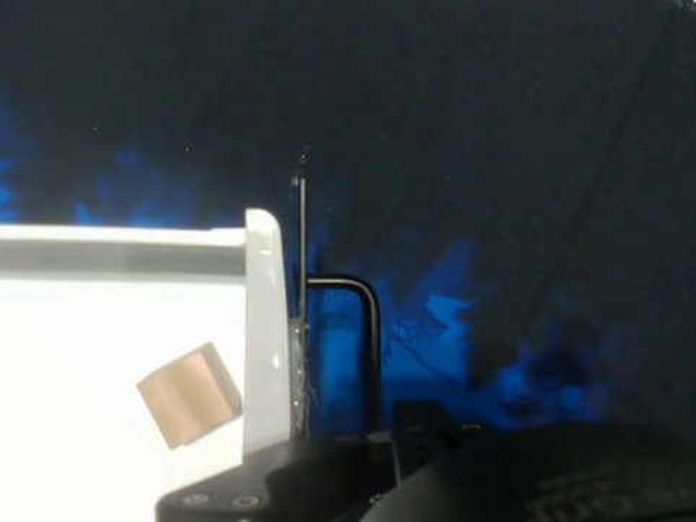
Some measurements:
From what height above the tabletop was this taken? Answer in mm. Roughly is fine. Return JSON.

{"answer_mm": 394}

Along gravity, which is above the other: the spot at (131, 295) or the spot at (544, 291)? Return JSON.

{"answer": "spot at (131, 295)"}

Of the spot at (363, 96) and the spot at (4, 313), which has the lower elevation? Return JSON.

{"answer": "spot at (363, 96)"}

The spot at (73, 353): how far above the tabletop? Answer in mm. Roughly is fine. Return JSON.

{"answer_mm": 102}

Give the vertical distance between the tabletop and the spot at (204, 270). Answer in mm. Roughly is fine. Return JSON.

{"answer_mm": 104}

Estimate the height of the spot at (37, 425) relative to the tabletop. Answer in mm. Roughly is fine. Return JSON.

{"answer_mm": 102}

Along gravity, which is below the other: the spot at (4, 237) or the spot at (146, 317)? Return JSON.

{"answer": "spot at (146, 317)"}

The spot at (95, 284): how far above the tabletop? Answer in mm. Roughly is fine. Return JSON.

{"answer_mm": 102}

